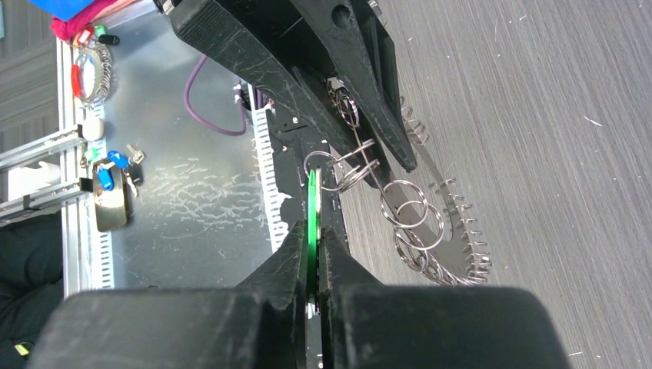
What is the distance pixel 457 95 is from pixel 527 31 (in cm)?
13.9

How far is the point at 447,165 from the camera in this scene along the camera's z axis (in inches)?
19.78

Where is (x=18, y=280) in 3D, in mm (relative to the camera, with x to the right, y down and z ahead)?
(-618, 188, 671)

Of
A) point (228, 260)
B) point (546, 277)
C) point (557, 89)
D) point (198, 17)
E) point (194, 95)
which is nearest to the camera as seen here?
point (198, 17)

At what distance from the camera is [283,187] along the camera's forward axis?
56.9 centimetres

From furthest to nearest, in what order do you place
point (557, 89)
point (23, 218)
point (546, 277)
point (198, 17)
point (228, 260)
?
point (23, 218), point (228, 260), point (557, 89), point (546, 277), point (198, 17)

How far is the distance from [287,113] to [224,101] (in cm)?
13.5

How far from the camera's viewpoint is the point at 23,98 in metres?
2.031

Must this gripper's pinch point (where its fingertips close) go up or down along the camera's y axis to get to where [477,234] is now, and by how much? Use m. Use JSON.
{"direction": "down", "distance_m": 0.048}

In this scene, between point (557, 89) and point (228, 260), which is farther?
point (228, 260)

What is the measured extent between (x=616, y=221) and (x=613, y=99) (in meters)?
0.169

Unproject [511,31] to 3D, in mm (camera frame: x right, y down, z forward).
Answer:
(291, -242, 505)

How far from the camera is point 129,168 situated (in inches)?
26.06

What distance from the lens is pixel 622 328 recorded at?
1.368 feet

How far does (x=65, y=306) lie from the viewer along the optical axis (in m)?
0.033

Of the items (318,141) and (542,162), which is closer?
(542,162)

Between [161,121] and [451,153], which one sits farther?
[161,121]

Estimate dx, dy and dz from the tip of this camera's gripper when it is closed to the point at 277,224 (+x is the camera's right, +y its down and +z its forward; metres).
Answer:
(-0.073, 0.041, 0.413)

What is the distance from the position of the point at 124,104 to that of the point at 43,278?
0.396 m

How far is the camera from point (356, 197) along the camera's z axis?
21.05 inches

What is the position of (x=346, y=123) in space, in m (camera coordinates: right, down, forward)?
(0.012, -0.032, 0.163)

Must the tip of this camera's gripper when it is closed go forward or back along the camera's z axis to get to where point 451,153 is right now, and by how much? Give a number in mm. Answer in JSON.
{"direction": "forward", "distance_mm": 354}

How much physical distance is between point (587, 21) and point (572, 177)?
0.232m

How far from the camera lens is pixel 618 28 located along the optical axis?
1.530 ft

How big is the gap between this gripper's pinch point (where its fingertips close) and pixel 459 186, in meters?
0.403

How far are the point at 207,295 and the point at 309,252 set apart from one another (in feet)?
0.239

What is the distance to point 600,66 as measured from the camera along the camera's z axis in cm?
46.5
